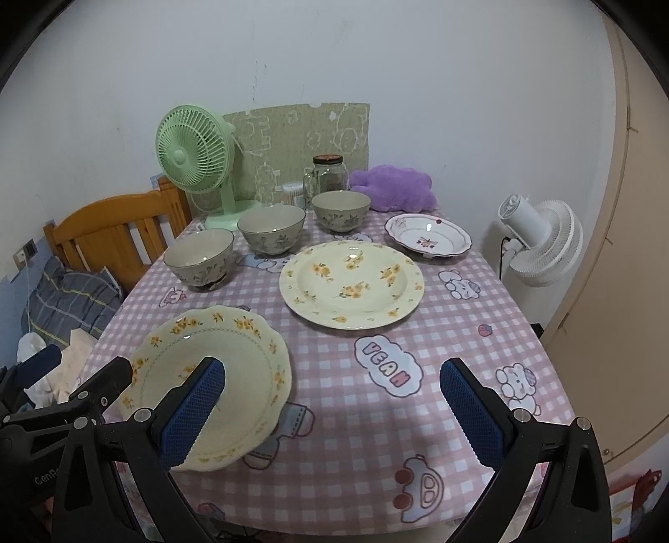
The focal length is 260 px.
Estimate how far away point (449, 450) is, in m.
0.194
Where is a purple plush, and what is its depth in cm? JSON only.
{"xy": [393, 189], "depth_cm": 59.2}
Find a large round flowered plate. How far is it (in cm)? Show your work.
Location: (349, 283)
Opposite edges: (279, 284), (424, 284)
Size in pixels = 424 - 279 = 145 px
Real size ~ 20.1 cm
Distance from the camera = focal length * real size / size in pixels = 260 * 20.1 / 145 = 36.0 cm
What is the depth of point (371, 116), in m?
0.562
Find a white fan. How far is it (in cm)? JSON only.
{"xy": [547, 247], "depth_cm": 52.0}
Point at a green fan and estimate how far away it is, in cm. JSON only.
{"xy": [193, 140], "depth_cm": 39.1}
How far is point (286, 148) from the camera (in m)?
0.616
